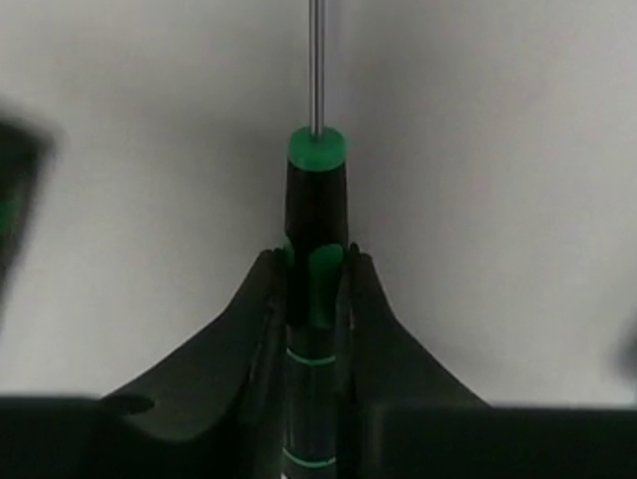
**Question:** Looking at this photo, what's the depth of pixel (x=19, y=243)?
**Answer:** Pixel (x=19, y=243) lies at roughly 15.4 centimeters from the camera.

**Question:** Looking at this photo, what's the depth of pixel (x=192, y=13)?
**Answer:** Pixel (x=192, y=13) lies at roughly 11.8 centimeters from the camera.

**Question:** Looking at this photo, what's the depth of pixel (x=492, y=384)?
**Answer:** Pixel (x=492, y=384) lies at roughly 17.8 centimeters from the camera.

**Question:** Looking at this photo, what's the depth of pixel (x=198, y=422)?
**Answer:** Pixel (x=198, y=422) lies at roughly 6.7 centimeters from the camera.

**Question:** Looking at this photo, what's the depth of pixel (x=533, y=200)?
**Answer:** Pixel (x=533, y=200) lies at roughly 13.9 centimeters from the camera.

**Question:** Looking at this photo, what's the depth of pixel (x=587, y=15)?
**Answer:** Pixel (x=587, y=15) lies at roughly 11.4 centimeters from the camera.

